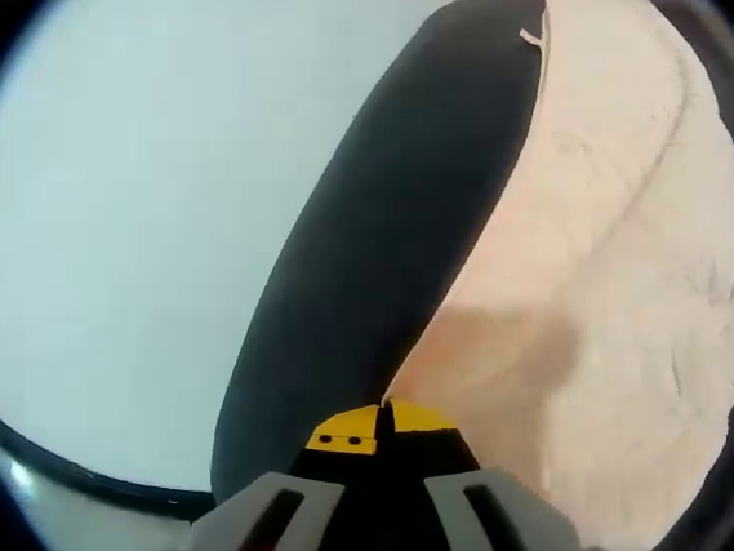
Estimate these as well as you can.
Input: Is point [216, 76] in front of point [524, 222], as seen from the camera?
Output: nope
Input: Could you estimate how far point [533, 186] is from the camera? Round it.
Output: 13 cm
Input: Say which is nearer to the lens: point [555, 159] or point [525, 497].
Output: point [525, 497]
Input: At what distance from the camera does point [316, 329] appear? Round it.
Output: 24 cm
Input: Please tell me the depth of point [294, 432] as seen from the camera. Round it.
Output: 21 cm
